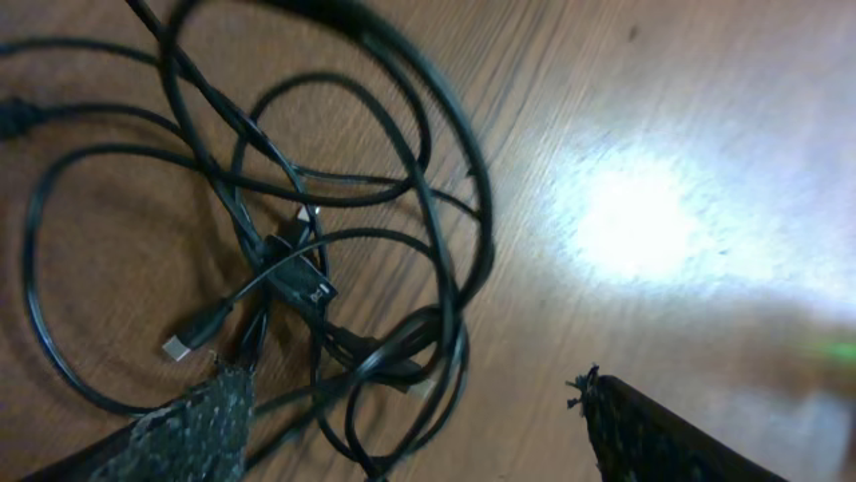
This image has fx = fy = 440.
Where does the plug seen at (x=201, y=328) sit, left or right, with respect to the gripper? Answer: Left
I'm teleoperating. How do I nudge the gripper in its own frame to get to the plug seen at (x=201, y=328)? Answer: Left 90 mm; down 34 mm; forward 68 mm
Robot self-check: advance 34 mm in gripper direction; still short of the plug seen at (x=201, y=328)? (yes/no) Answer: Yes
